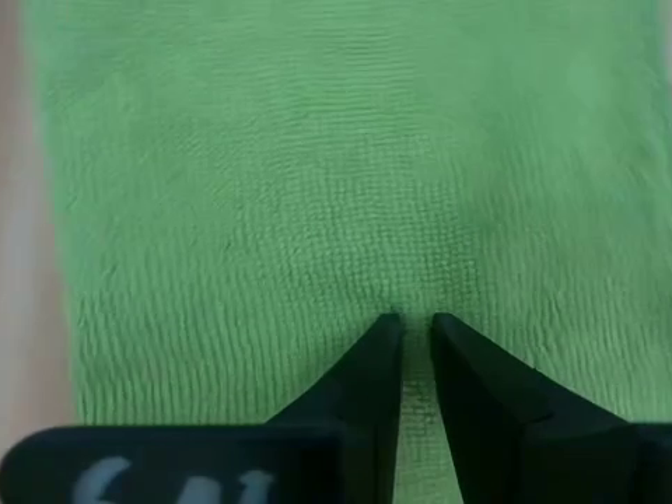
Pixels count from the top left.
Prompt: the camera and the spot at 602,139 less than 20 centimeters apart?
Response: yes

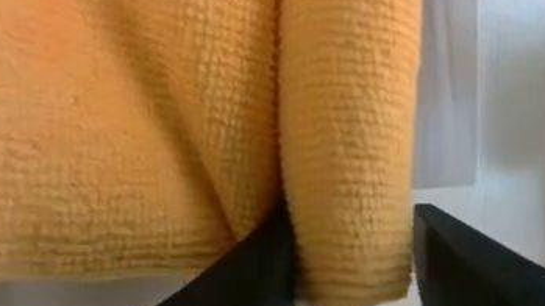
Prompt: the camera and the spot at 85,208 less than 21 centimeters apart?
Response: yes

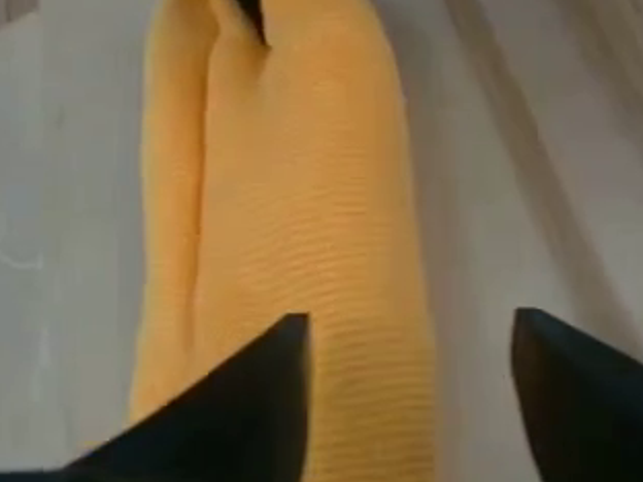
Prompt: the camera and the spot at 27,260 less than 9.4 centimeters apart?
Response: no

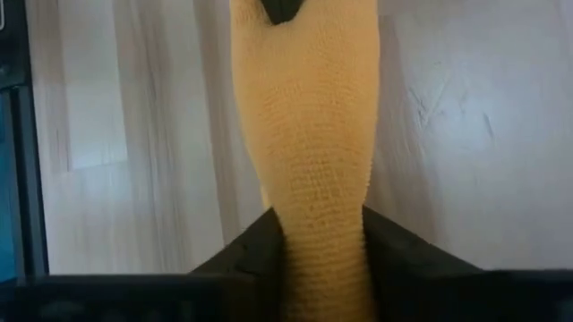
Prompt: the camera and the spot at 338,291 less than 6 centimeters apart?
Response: no

